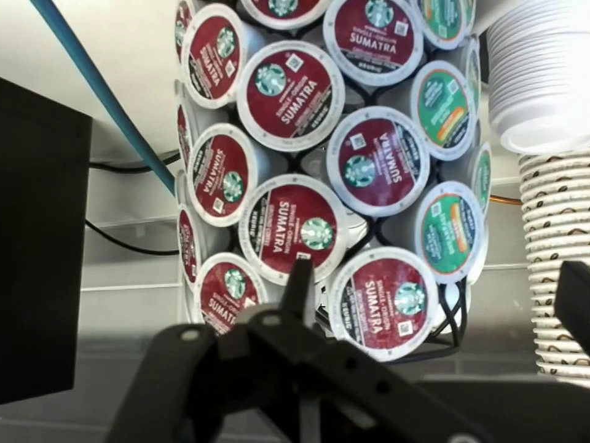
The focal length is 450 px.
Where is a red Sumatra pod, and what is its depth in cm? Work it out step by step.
Location: (385, 304)
Edge pixels: (336, 274), (432, 326)
Span in the image = √((432 - 336)² + (326 - 274)²) = 109 px
True span ≈ 4.9 cm
Depth = focal length × true span / span in the image = 450 × 4.9 / 109 = 20.2 cm
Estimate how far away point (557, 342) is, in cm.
37.5
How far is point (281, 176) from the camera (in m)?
0.202
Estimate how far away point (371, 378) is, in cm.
8.7
